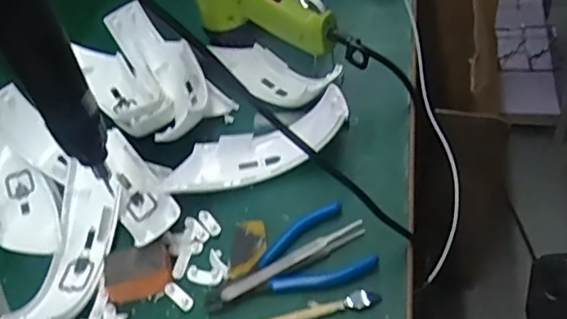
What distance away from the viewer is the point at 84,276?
42.7 centimetres

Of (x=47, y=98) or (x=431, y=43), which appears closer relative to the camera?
(x=47, y=98)

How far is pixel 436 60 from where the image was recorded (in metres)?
0.854

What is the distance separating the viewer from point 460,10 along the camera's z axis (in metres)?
0.755

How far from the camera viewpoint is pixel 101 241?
0.431 m

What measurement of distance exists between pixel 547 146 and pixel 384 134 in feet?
1.926

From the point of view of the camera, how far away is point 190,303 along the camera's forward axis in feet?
1.320

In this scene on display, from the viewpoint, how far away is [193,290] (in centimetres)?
40.9

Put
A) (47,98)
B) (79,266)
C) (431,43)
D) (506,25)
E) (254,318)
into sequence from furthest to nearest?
(506,25) > (431,43) > (79,266) > (254,318) > (47,98)

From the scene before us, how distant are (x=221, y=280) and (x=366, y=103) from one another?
0.626ft

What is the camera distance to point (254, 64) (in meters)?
0.536

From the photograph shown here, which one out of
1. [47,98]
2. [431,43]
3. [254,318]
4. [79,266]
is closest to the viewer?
[47,98]

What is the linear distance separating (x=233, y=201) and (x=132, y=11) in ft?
0.786

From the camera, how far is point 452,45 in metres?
0.825

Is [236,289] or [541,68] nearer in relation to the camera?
[236,289]

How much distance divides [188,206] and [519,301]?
710 millimetres

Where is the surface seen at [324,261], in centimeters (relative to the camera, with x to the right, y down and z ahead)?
(2.9, 7.3, 40.6)

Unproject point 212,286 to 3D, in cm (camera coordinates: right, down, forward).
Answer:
(-5.2, 9.3, 41.0)

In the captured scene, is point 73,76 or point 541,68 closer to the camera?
point 73,76

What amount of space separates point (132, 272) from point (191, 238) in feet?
0.180

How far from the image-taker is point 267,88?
1.718 ft

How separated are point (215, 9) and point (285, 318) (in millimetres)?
292

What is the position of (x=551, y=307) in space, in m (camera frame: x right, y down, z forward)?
(0.109, 0.060, 0.233)
